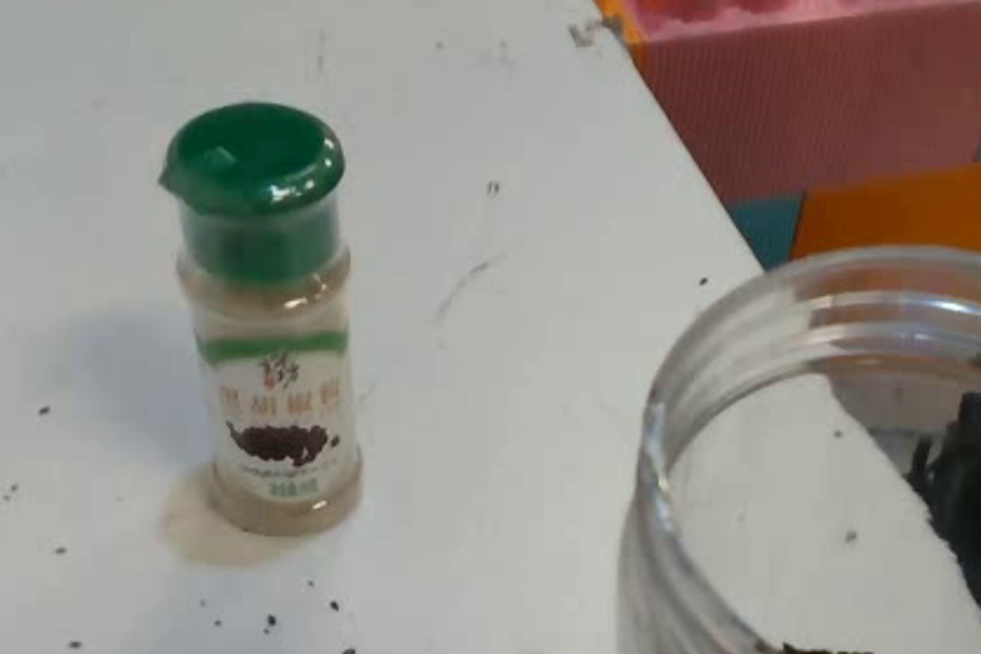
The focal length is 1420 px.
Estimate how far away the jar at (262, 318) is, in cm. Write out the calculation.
Physical size ≈ 3.3 cm
Edge pixels: (194, 323), (347, 314)
Size in the image = √((347 − 194)² + (323 − 314)²) = 153 px
Depth = focal length × physical size ÷ size in the image = 1420 × 3.3 ÷ 153 = 30.6 cm
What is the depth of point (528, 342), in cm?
41.1
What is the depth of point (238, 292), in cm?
30.3
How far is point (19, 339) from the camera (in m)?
0.405
